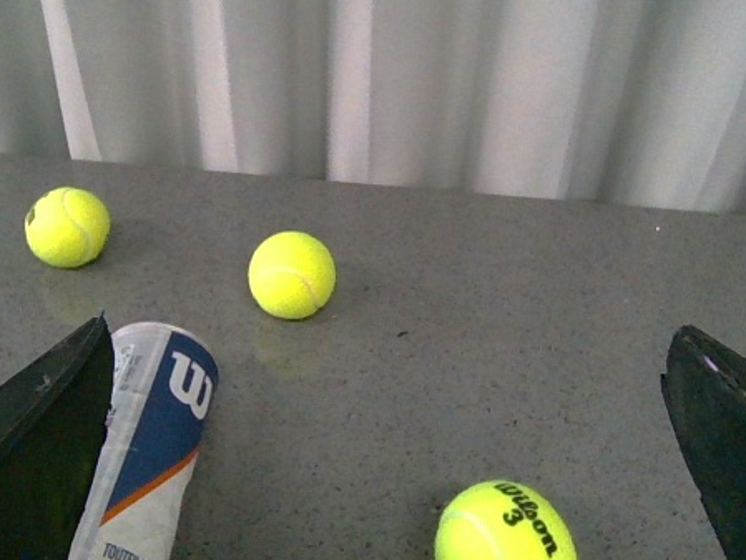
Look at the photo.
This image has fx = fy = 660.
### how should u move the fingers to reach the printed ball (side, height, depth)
78 millimeters to the right, then 223 millimeters down, then 111 millimeters forward

